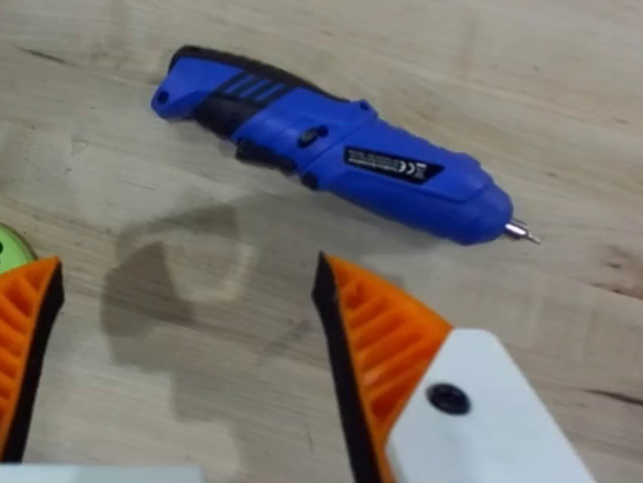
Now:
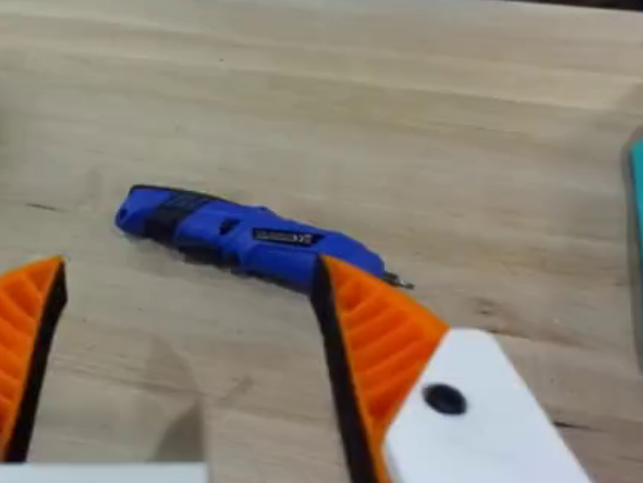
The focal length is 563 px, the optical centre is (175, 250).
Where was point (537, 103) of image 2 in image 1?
out of view
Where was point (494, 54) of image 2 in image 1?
out of view
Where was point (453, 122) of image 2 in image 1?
out of view
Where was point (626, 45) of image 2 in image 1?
out of view
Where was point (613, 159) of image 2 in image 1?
out of view
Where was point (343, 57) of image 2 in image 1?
out of view
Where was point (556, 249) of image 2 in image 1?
out of view
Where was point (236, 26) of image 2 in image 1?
out of view
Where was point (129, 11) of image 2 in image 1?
out of view
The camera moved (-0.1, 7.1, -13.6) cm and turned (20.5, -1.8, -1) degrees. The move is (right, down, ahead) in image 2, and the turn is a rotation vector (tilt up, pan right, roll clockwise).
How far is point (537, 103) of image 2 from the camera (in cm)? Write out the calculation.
In image 1: out of view, so can't triangulate
Depth ~ 41.9 cm
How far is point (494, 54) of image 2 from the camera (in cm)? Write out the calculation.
In image 1: out of view, so can't triangulate
Depth ~ 44.3 cm
